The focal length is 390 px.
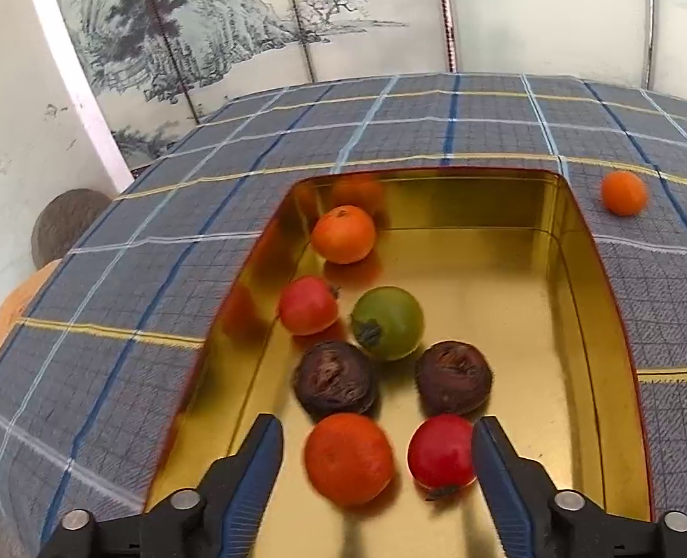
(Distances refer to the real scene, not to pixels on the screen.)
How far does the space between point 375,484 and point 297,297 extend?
106mm

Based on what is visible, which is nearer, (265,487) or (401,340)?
(265,487)

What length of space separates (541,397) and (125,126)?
1.784 m

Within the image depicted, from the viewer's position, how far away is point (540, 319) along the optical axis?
0.637 ft

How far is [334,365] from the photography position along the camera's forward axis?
169 millimetres

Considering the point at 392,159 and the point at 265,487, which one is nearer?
the point at 265,487

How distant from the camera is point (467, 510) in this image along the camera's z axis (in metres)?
0.134

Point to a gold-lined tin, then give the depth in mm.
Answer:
(585, 281), 172 mm

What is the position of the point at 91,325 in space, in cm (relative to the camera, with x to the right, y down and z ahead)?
(-21.7, 3.4, 28.7)

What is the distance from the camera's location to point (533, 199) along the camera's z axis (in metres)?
0.228

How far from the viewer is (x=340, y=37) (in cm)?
96.9

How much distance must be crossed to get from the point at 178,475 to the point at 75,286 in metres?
0.306

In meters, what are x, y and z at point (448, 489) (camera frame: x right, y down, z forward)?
(0.040, 0.080, 0.132)

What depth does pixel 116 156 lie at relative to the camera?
1.523 meters

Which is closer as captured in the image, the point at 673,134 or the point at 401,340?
the point at 401,340

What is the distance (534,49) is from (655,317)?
83.6 cm

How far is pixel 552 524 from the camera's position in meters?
0.062

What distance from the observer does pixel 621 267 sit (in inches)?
8.11
